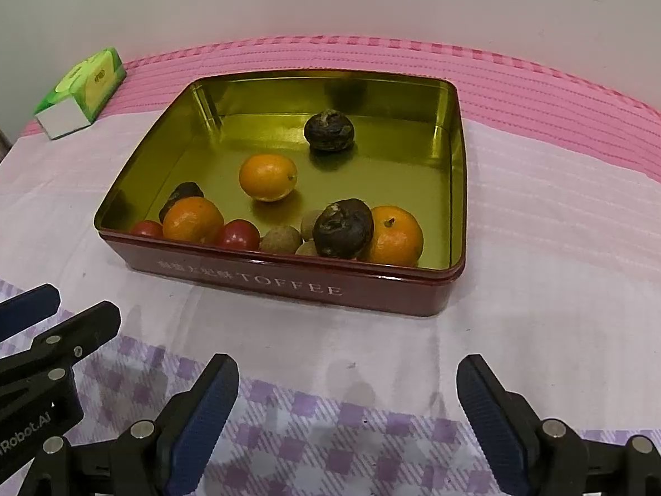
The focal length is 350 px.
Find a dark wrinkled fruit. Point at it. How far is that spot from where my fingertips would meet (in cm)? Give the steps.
Where the fingertips would meet: pixel (349, 363), depth ≈ 12.9 cm
Dark wrinkled fruit: pixel (344, 228), depth ≈ 17.3 cm
Forward = object depth − fingertip depth = 17.3 − 12.9 = 4.4 cm
Right of the fingertips ≈ -0.3 cm
Down from the fingertips ≈ -5.7 cm
Distance = √(forward² + right² + down²) = √(4.4² + (-0.3)² + (-5.7)²) = 7.2 cm
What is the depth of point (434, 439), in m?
0.161
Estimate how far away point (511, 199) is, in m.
0.234
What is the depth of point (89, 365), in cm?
18.6
